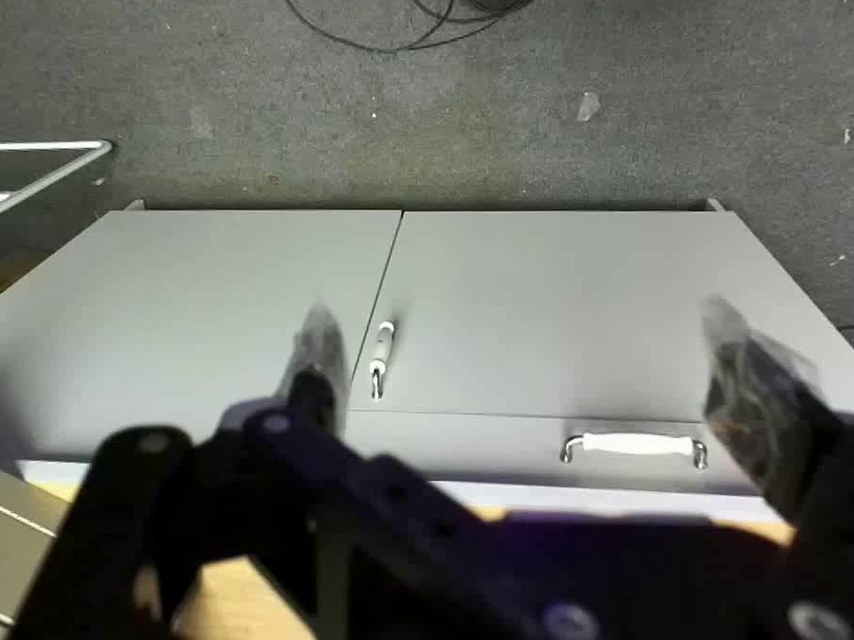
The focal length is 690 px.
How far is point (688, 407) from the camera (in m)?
0.758
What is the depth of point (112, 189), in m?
1.565
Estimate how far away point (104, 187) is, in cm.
156.4
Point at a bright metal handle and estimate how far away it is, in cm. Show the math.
Pixel: (631, 444)
Opposite edges: (563, 446), (706, 452)
Size in pixels = √((706 - 563)² + (452 - 446)²) = 143 px
Physical size ≈ 13.2 cm
Depth = focal length × physical size / size in pixels = 690 × 13.2 / 143 = 63.7 cm
